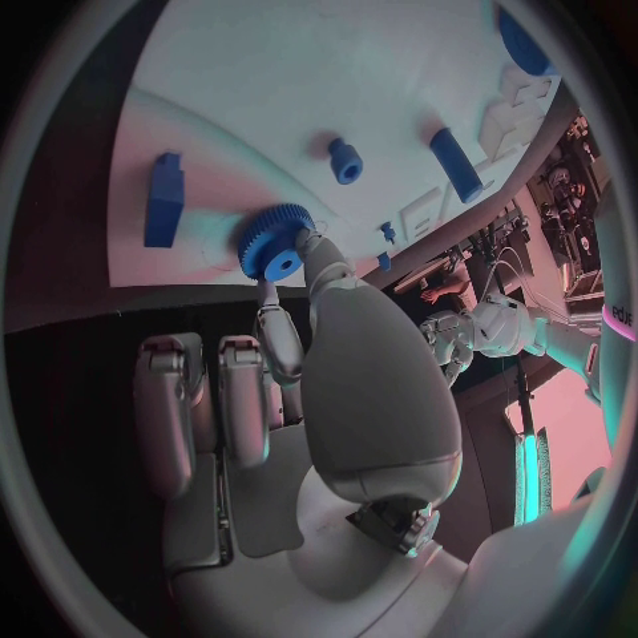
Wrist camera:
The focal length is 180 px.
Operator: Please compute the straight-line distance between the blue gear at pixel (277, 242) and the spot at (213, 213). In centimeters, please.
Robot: ~4.4 centimetres
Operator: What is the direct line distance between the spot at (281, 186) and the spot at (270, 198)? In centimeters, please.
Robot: ~0.9 centimetres
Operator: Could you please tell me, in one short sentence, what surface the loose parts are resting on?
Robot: The parts are resting on a white surface.
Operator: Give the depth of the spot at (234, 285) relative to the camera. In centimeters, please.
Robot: ~16.7 centimetres
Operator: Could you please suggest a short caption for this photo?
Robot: Robot hand gripping a gear
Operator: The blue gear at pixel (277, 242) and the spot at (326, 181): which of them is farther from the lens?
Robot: The blue gear at pixel (277, 242)
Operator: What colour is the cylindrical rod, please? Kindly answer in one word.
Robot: Blue
